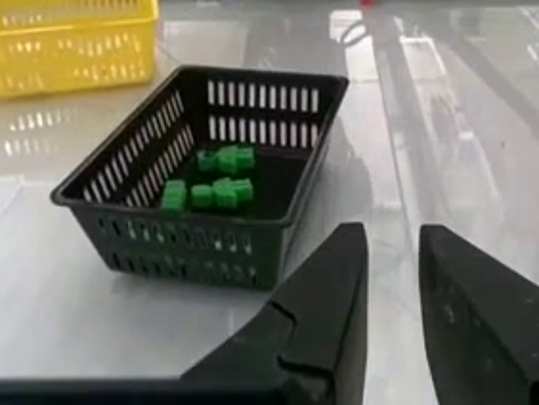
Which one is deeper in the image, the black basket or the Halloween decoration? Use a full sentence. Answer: Between the Halloween decoration and the black basket, the more distant from the lens is the Halloween decoration.
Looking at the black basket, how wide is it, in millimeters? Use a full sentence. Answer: To grasp the black basket, the gripper must open about 113 mm.
